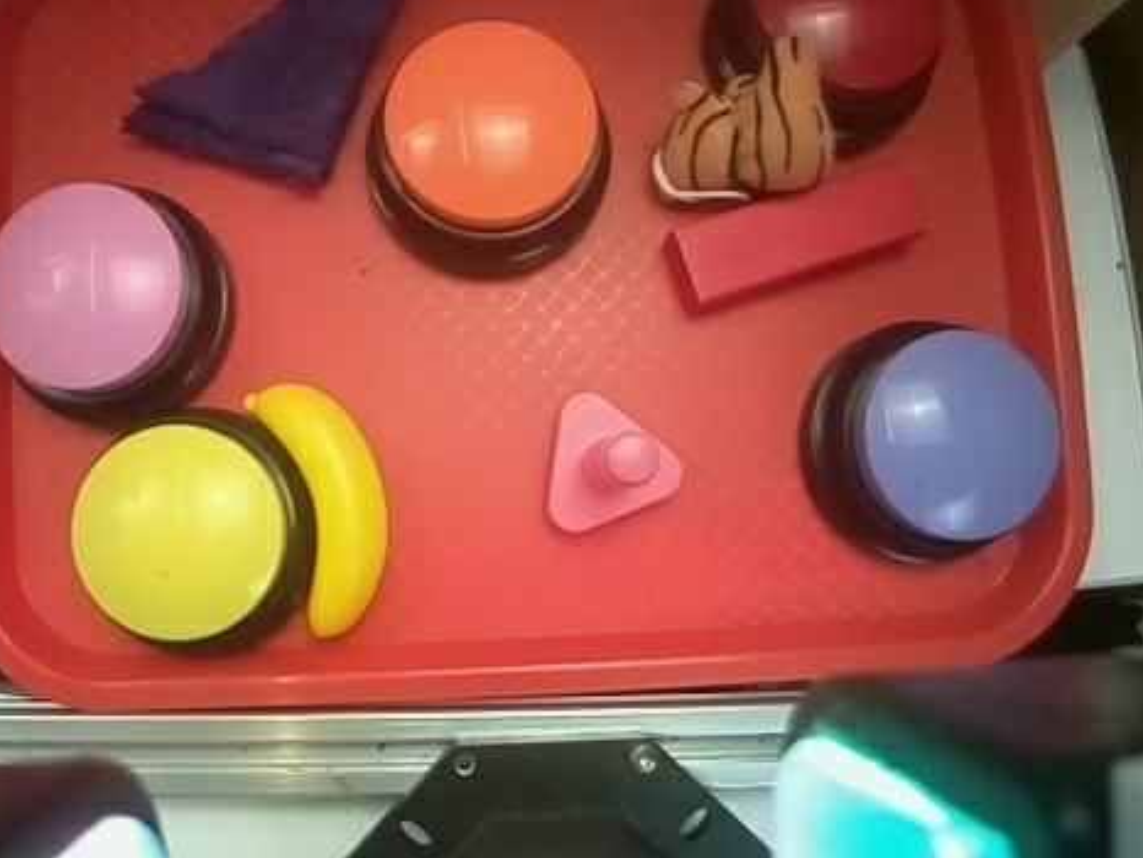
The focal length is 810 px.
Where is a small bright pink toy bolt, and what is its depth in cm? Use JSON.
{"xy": [609, 462], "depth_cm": 24.0}
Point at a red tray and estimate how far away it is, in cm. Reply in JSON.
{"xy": [474, 349], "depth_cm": 29.4}
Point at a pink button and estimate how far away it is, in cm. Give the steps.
Location: (94, 290)
Edges: (90, 403), (100, 185)
Apparent span = sqrt((100 - 90)^2 + (403 - 185)^2) = 218 px
Actual span: about 7.3 cm
Distance = focal length * actual span / apparent span = 810 * 7.3 / 218 = 27.1 cm
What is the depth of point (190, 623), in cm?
26.2
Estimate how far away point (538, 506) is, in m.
0.293
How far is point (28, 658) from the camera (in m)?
0.280
